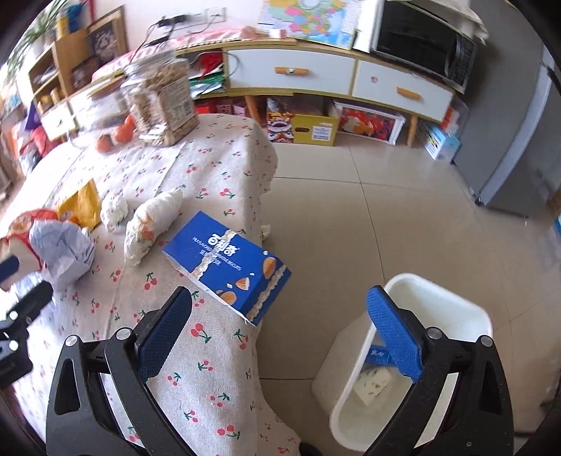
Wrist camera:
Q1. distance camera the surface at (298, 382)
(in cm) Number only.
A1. 37.4

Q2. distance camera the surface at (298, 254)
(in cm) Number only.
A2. 55.1

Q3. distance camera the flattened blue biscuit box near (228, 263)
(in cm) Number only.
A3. 17.0

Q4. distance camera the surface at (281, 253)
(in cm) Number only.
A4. 55.2

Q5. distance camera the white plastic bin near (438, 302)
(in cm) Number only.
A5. 22.8

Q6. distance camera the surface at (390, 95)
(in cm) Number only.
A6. 67.5

